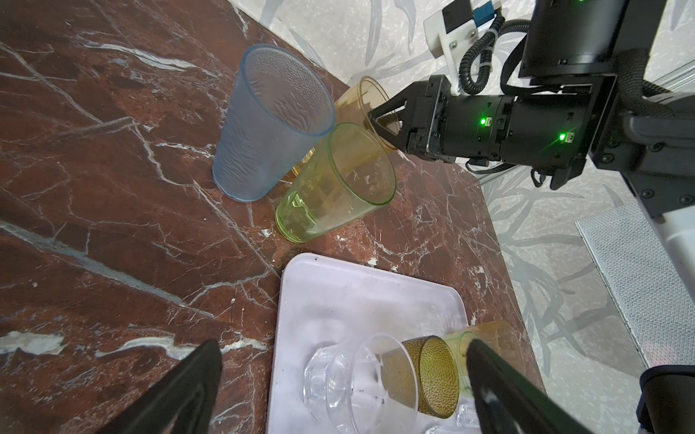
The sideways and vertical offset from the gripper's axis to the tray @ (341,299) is 0.005 meters left and 0.148 meters down.
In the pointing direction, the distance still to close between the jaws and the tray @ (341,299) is 0.178 meters.
